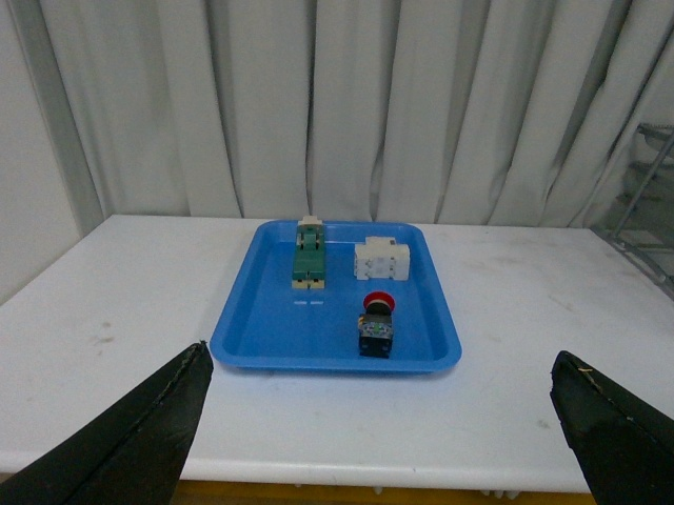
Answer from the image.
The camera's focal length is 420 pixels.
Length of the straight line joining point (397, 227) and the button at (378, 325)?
About 251 mm apart.
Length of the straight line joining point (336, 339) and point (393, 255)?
About 155 mm apart.
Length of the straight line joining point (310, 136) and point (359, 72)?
About 128 mm apart.
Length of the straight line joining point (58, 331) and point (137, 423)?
About 519 mm apart.
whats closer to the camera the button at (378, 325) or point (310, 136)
Should be the button at (378, 325).
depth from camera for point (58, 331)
Point (58, 331) sits about 494 mm away.
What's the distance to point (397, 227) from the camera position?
Somewhere near 670 mm.
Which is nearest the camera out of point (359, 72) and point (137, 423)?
Point (137, 423), I think.
